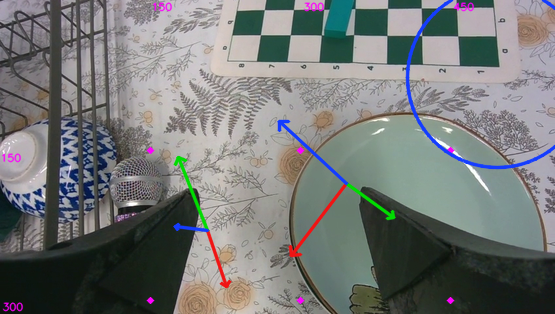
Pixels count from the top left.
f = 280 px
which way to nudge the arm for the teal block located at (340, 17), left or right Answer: Right
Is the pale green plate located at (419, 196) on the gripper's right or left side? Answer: Right
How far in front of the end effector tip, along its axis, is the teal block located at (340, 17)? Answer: 250 millimeters
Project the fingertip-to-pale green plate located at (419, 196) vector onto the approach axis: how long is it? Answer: 65 millimeters
